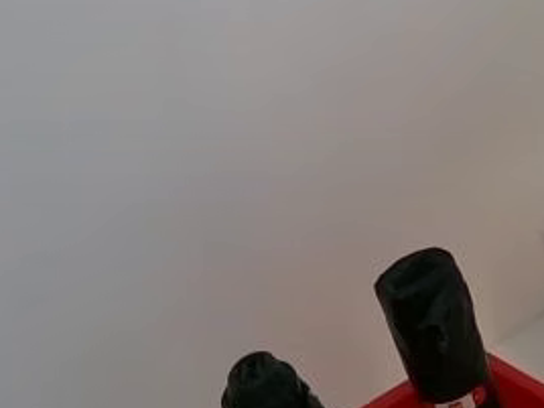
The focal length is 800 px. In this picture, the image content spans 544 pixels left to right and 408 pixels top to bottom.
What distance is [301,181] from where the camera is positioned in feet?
1.760

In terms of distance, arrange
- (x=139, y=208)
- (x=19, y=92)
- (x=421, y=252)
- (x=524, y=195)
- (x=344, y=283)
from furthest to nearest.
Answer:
(x=524, y=195) → (x=344, y=283) → (x=139, y=208) → (x=19, y=92) → (x=421, y=252)

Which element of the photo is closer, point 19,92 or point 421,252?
point 421,252

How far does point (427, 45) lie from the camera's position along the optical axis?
1.801ft

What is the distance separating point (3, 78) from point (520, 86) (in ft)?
1.150

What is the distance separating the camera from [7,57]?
1.530 ft

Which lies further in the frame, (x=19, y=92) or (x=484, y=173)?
(x=484, y=173)

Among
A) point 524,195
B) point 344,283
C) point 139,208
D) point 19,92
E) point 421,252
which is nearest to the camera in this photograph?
point 421,252

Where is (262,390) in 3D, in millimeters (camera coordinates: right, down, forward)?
(-3, 83, 362)

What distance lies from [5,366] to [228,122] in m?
0.193

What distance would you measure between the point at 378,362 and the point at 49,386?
223mm

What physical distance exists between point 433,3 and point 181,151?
200mm

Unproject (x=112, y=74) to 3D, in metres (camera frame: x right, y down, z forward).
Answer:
(-0.091, -0.076, 0.486)

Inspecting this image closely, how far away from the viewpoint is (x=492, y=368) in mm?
461

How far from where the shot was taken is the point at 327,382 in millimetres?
574

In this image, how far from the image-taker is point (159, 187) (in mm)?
506

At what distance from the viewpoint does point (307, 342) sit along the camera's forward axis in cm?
56.1

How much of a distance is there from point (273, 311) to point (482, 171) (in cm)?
18.6

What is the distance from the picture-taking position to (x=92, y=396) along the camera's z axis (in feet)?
1.695

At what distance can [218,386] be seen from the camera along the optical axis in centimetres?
54.4

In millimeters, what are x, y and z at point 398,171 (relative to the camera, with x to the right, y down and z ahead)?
(90, -23, 560)

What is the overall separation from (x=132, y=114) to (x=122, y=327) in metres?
0.131

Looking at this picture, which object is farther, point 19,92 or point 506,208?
point 506,208
